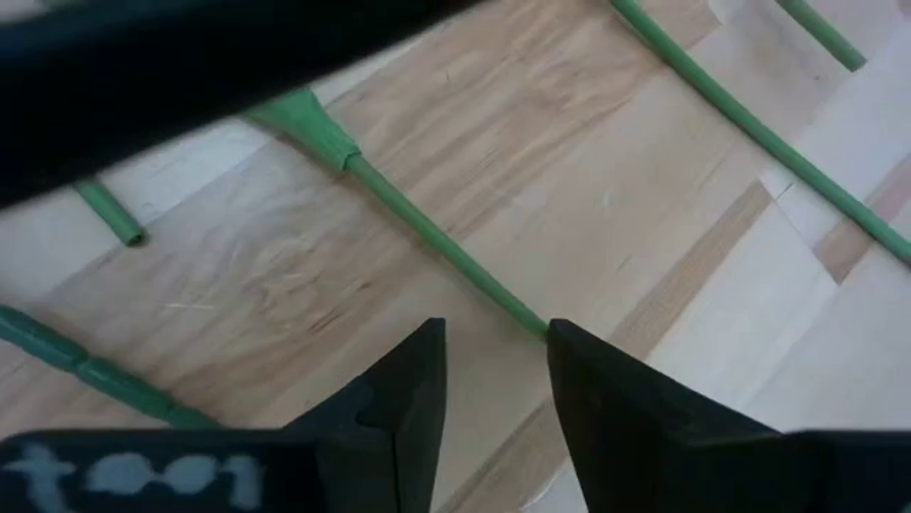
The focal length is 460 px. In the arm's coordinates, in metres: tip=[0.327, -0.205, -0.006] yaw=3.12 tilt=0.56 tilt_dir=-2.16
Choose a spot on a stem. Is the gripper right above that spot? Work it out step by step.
Stem: pixel (443, 244)
Where the gripper would land: (493, 340)
Offset right in the image ≈ -0.013 m
Offset up in the image ≈ 0.024 m
Image right, in the arm's axes = (cos(yaw), sin(yaw)) = (cos(3.12), sin(3.12)) = (-1.000, 0.022)
Image up, in the arm's axes = (-sin(yaw), cos(yaw)) = (-0.022, -1.000)
Move = offset right × image right + offset up × image up = -0.013 × (-1.000, 0.022) + 0.024 × (-0.022, -1.000) = (0.012, -0.024) m
Target = tip + move = (0.327, -0.205) + (0.012, -0.024) = (0.339, -0.229) m
Distance to move = √(0.012² + (-0.024)²) = 0.027 m
Lined up (within 0.02 m)? 0.027 ≥ 0.02, so no
